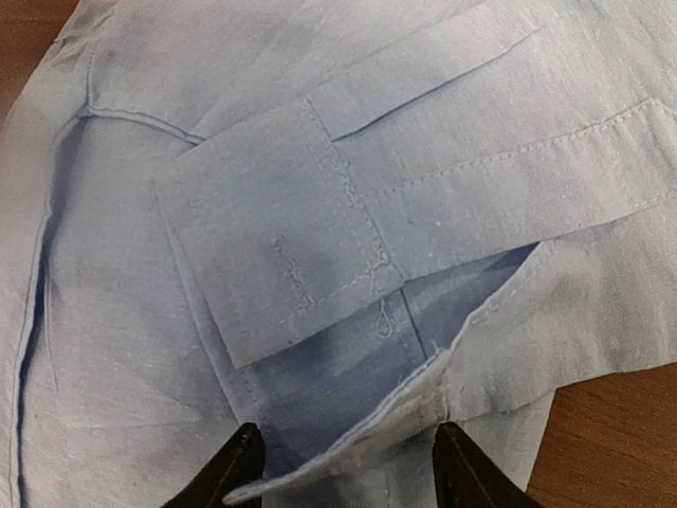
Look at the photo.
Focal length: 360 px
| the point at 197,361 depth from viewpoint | 98 millimetres |
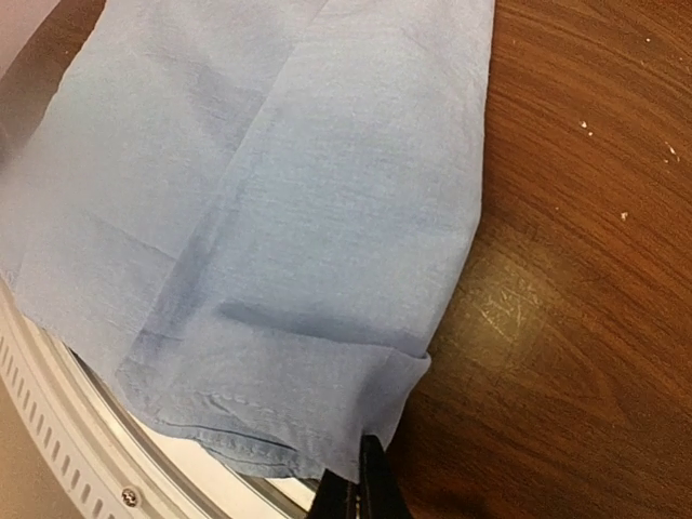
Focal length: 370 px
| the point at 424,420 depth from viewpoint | 121 millimetres |
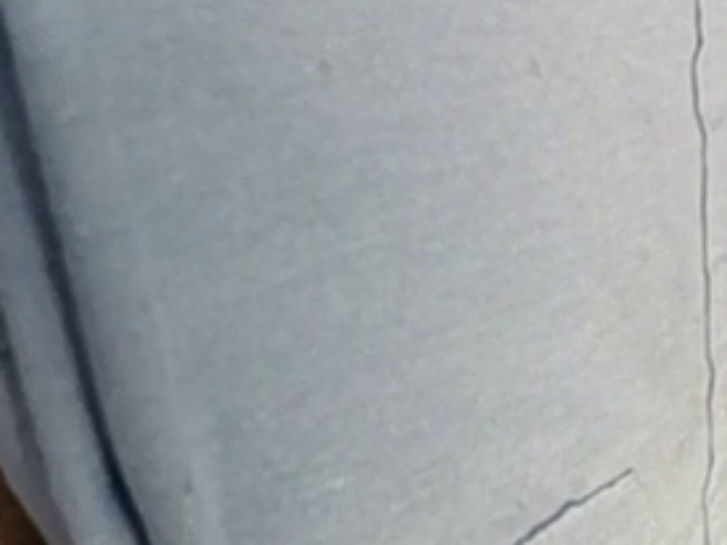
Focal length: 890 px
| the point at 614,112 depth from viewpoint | 170 millimetres |
